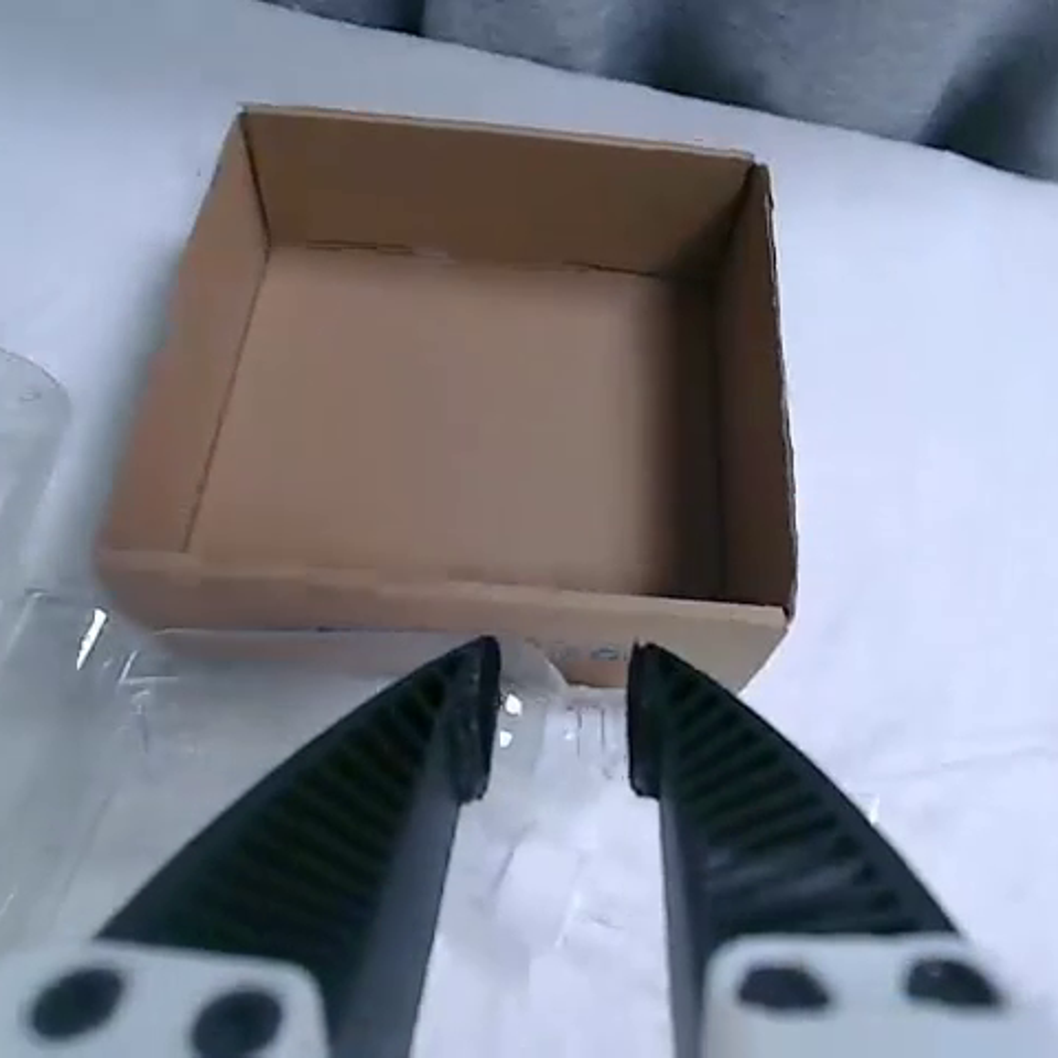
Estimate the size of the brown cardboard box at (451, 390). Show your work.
True size ≈ 16.6 cm
Endpoints: (163, 352), (785, 434)
Apparent size = sqrt((785 - 163)^2 + (434 - 352)^2) = 627 px
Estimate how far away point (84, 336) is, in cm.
31.0
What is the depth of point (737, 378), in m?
0.302
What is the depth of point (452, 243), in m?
0.334
